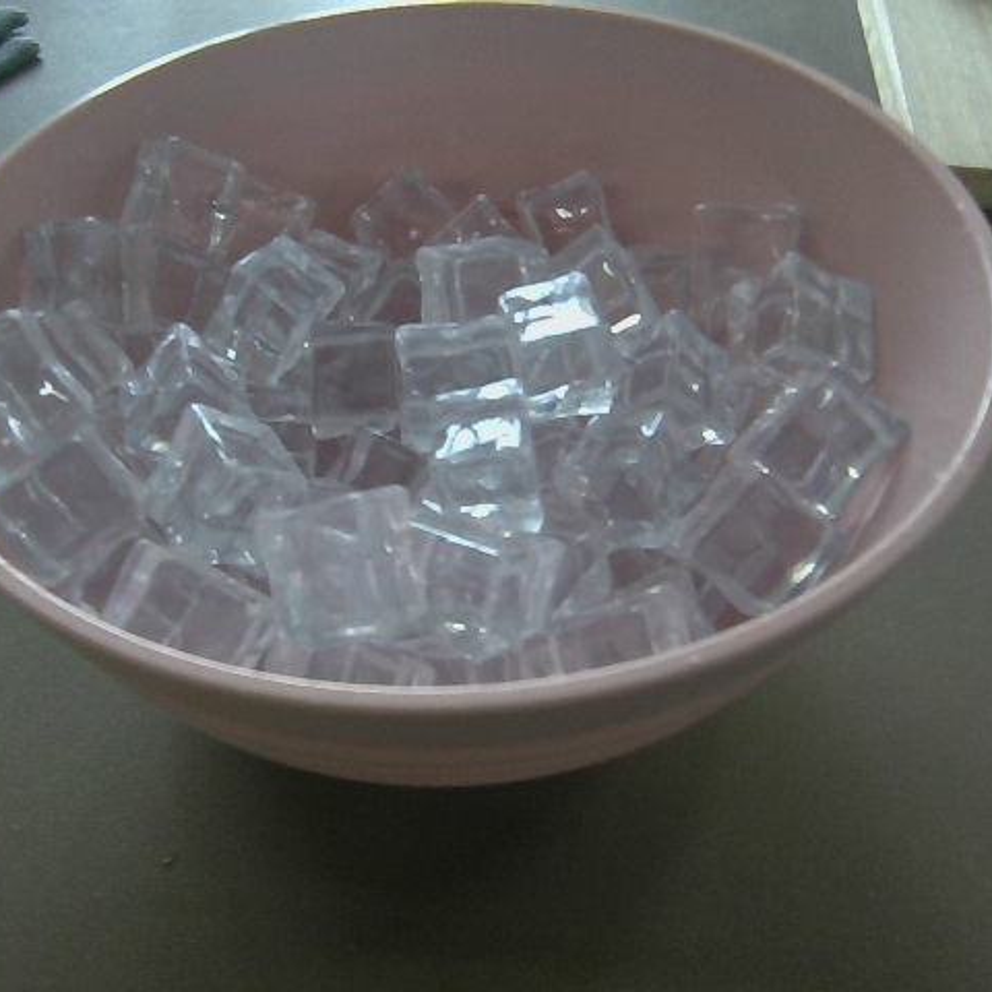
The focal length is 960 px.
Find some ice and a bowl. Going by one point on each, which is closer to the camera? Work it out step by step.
Ice: pixel (335, 556), depth ≈ 16.4 cm
Bowl: pixel (501, 98), depth ≈ 25.8 cm
Depths: 16.4 < 25.8
Closer to the camera: ice
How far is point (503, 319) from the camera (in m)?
0.208
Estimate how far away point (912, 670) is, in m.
0.224
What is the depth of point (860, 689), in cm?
22.1
